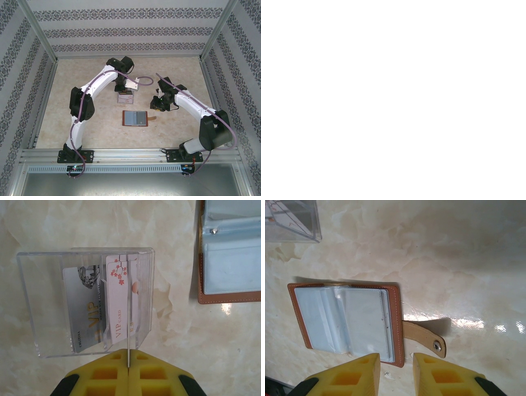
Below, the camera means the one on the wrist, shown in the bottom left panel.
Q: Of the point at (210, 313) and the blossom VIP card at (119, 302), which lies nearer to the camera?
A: The blossom VIP card at (119, 302)
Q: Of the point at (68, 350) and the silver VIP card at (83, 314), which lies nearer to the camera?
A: The silver VIP card at (83, 314)
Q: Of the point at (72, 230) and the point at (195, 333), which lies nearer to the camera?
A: The point at (72, 230)
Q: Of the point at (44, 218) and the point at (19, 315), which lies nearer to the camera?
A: The point at (44, 218)
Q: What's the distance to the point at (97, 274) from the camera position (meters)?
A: 0.158 m
